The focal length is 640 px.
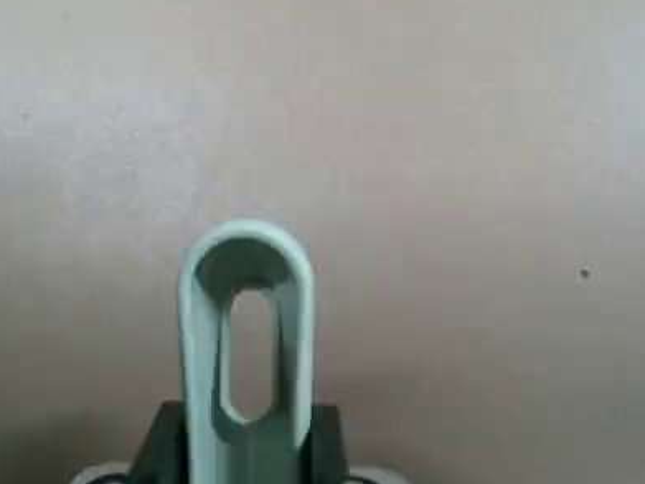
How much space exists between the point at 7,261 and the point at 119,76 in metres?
0.087

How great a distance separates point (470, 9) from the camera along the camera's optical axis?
0.273 m

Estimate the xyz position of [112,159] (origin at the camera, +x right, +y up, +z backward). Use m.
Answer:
(-0.085, 0.033, -0.253)

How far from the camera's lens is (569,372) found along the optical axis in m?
0.245

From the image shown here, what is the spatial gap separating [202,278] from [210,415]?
3.2 cm

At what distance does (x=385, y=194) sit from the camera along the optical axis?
0.838 feet

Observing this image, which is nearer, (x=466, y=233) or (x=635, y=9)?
(x=466, y=233)

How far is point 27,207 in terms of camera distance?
9.76 inches

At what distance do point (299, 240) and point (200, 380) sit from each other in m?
0.114

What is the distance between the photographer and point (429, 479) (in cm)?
23.5

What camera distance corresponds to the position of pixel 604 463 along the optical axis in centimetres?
23.9

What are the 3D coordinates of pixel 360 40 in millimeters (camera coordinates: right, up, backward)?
(16, 84, -268)

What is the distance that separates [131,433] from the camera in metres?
0.233

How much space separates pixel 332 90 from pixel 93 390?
0.494ft

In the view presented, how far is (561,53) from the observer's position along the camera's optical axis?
10.65 inches

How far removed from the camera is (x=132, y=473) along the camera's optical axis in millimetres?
116

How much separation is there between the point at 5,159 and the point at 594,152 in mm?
238

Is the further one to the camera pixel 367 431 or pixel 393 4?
pixel 393 4

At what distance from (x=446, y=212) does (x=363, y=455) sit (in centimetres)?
9.7

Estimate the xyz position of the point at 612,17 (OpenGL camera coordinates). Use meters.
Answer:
(0.123, 0.095, -0.275)
